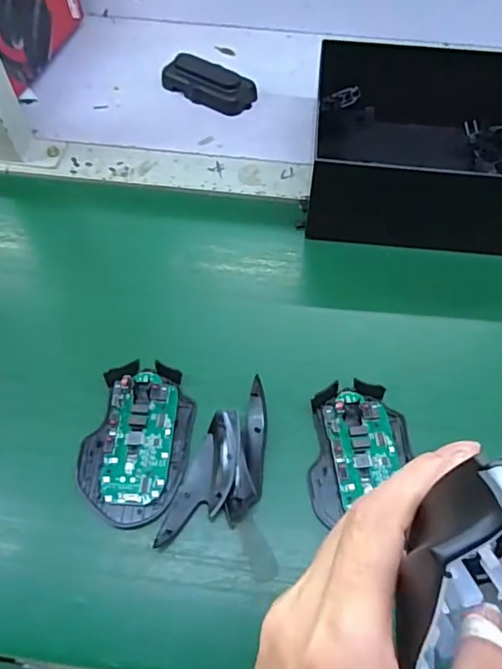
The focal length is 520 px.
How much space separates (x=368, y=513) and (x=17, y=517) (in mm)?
288

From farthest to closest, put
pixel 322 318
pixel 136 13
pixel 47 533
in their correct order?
pixel 136 13 > pixel 322 318 > pixel 47 533

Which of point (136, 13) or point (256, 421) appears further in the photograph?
point (136, 13)

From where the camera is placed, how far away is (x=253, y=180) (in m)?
0.53

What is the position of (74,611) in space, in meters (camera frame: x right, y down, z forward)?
(-0.109, 0.172, 0.326)

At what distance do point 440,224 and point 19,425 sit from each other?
0.39 metres

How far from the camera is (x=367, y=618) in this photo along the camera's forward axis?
0.14 metres

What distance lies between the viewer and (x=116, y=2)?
0.67 m

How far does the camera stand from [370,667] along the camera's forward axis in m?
0.14

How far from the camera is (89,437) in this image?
1.250ft

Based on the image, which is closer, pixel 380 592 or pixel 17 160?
pixel 380 592

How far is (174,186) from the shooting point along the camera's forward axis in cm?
51.9

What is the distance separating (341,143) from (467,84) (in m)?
0.14

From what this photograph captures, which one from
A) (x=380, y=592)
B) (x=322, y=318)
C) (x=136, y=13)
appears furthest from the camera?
(x=136, y=13)

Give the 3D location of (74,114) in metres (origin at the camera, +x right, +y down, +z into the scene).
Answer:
(-0.191, -0.237, 0.576)

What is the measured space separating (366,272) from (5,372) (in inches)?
12.87

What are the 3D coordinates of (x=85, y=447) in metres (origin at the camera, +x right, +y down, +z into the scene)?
(-0.118, 0.081, 0.377)

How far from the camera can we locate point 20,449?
37.8 centimetres

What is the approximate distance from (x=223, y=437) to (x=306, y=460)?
0.203ft

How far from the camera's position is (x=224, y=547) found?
0.35 m

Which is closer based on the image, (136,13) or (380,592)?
(380,592)

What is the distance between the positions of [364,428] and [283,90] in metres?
0.41

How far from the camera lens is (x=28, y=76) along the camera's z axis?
1.904 ft
